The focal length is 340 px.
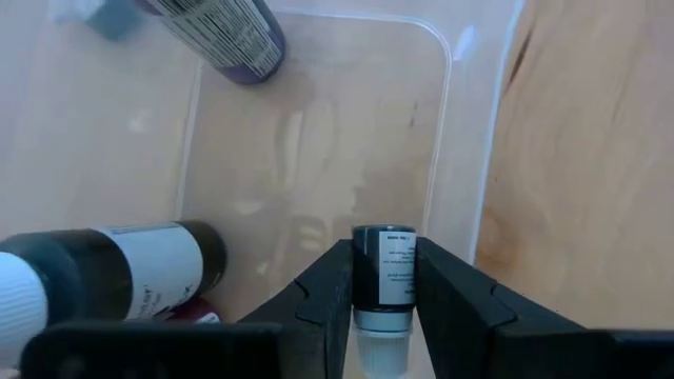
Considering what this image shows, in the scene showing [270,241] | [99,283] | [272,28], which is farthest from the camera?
[270,241]

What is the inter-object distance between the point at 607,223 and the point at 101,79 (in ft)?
0.822

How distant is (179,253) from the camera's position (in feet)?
0.413

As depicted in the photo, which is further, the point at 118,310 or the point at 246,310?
the point at 246,310

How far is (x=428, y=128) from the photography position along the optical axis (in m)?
0.154

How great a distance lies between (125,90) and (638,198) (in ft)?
0.802

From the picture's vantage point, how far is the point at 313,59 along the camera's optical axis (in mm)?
161

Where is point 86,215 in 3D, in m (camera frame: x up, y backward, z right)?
(-0.012, -0.175, -0.131)

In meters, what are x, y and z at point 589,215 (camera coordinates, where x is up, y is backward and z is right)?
(-0.010, -0.145, 0.107)

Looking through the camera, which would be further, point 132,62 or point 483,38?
point 132,62

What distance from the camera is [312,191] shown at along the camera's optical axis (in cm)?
16.0

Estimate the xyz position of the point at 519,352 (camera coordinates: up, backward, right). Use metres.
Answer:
(-0.023, -0.048, 0.026)

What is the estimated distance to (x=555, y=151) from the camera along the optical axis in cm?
14.7

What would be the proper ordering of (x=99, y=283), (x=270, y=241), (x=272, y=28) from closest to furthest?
(x=99, y=283)
(x=272, y=28)
(x=270, y=241)

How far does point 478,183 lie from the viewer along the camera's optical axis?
0.151 metres

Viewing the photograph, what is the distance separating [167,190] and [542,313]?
16.5 centimetres

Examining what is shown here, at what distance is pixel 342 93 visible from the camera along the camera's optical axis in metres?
0.159

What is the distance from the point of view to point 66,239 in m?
0.092

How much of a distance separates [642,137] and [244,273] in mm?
186

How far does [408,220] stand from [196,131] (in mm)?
111

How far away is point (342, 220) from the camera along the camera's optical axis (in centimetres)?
15.8

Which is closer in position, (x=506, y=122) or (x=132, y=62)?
(x=506, y=122)

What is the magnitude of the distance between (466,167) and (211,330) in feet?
0.453
